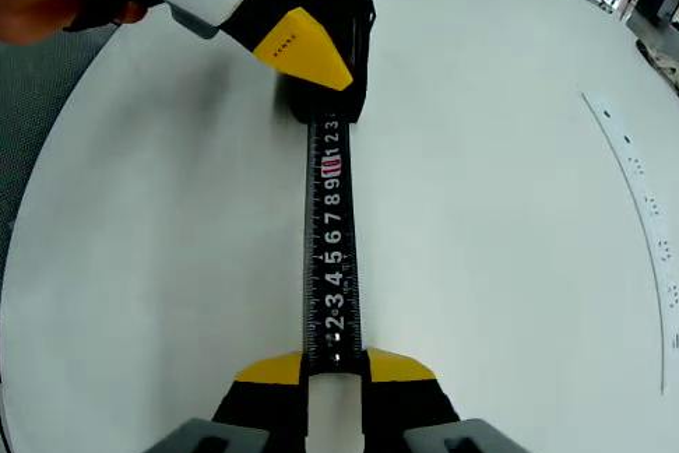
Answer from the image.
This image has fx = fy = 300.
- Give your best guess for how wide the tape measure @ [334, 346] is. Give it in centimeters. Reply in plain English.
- The width of the tape measure @ [334, 346] is 2.2cm.
